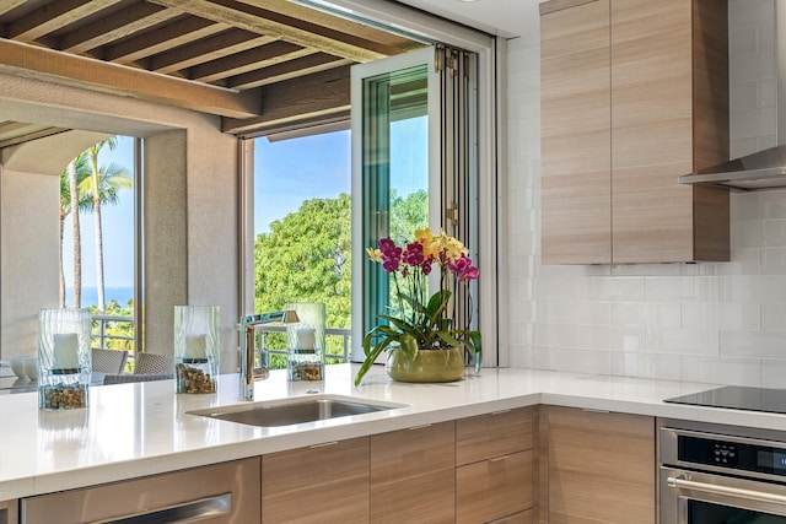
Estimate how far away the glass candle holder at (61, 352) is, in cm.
219.7
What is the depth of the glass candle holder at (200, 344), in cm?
254.3
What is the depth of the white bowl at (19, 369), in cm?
416.0
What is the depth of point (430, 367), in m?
2.902
